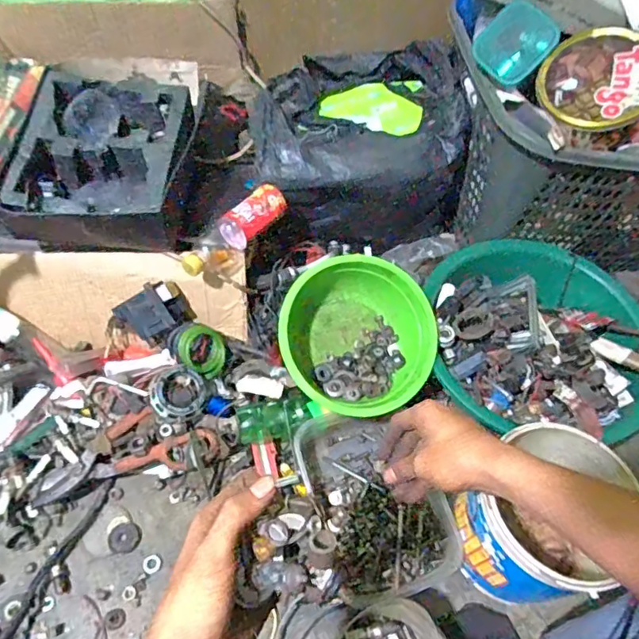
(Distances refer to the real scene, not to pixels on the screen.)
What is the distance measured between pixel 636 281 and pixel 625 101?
0.378 meters

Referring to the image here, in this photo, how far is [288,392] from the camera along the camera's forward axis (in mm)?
759

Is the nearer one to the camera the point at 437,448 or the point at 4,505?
the point at 437,448

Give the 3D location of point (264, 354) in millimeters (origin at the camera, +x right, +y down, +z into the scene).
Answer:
(-83, 53, 778)

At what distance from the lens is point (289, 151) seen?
803 mm

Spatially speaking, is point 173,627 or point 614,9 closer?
point 173,627

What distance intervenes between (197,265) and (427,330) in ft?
1.117

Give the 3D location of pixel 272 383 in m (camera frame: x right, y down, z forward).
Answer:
(-0.069, 0.093, 0.753)

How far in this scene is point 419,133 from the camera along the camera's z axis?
33.96 inches

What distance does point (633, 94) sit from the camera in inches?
25.65

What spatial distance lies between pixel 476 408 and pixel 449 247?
1.109 feet

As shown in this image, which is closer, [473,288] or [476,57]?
[476,57]

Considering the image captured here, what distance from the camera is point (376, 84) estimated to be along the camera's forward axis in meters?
0.926

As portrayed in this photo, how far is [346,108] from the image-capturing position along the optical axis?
2.944 ft

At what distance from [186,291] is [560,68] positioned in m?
0.610

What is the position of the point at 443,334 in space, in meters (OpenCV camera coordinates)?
(0.185, 0.022, 0.769)

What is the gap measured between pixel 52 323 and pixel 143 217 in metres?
0.243

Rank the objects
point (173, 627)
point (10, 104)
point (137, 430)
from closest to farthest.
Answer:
point (173, 627), point (137, 430), point (10, 104)

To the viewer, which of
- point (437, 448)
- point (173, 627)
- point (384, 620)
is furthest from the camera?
point (384, 620)

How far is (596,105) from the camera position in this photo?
0.657m

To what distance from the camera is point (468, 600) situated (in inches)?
26.64

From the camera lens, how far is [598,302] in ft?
2.770

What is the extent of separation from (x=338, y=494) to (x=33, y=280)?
0.544 m
